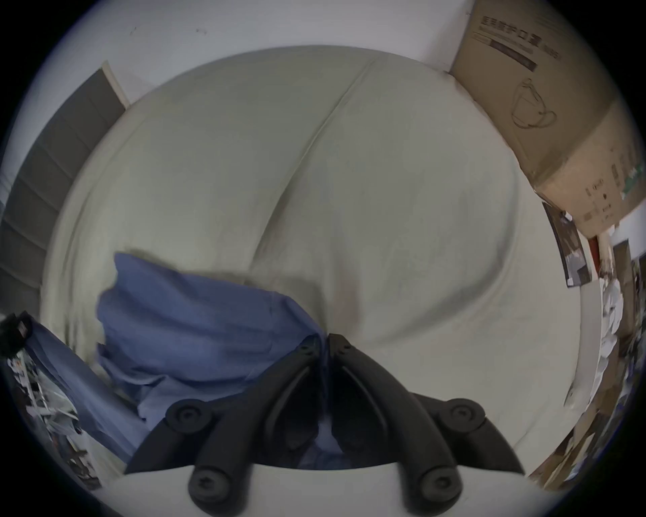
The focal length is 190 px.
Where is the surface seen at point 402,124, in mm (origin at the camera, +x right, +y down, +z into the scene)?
(104, -176, 196)

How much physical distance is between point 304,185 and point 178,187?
148mm

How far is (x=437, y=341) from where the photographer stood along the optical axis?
0.400 ft

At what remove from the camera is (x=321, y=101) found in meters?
0.209

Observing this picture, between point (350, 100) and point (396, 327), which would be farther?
point (350, 100)

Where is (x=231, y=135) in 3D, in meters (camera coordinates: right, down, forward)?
(-0.113, -0.152, 0.187)

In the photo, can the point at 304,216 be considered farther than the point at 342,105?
No

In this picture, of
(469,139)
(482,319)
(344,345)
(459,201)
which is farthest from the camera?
(469,139)

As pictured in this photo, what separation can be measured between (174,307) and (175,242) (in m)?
0.062

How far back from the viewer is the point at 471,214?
0.156 m

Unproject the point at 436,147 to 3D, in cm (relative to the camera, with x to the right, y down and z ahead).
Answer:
(14.2, -13.9, 18.5)

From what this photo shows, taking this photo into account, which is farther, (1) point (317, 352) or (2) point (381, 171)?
(2) point (381, 171)

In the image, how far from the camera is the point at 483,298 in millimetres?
130

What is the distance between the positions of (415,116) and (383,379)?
0.312 m

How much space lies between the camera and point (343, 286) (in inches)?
5.34

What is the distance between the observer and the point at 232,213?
153 mm

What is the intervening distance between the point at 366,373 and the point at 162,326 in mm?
161

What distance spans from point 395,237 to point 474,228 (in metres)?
0.095

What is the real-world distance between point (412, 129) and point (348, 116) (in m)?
0.085

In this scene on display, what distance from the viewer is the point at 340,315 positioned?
13.0 centimetres

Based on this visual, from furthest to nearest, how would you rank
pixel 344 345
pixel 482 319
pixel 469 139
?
pixel 469 139, pixel 482 319, pixel 344 345

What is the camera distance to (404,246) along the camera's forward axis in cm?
14.5

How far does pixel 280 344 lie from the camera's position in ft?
0.413
